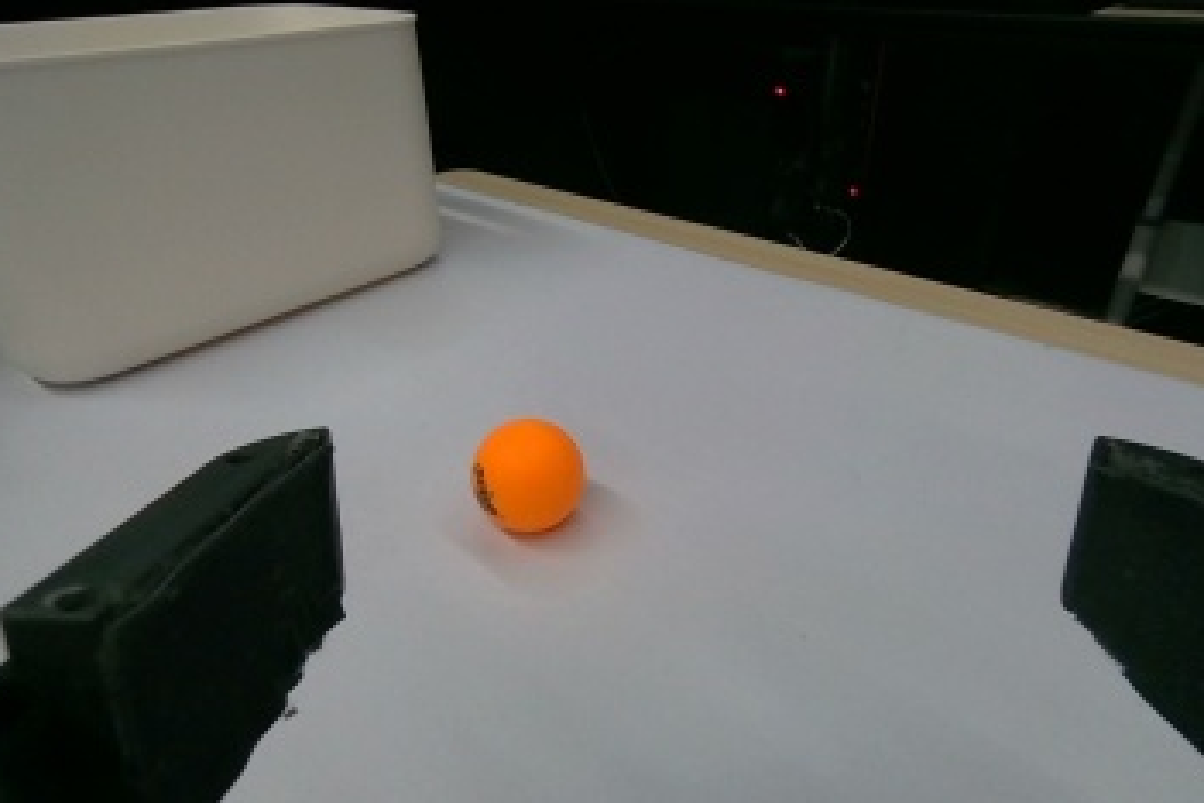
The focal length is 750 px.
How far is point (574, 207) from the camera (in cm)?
65.4
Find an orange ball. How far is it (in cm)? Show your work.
Position in the image: (526, 478)
Opposite edges: (471, 476), (584, 476)
Size in pixels = 584 - 471 = 113 px
Real size ≈ 3.8 cm
Distance from the camera = focal length × real size / size in pixels = 750 × 3.8 / 113 = 25.2 cm
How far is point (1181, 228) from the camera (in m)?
1.348
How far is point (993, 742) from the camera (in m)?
0.192
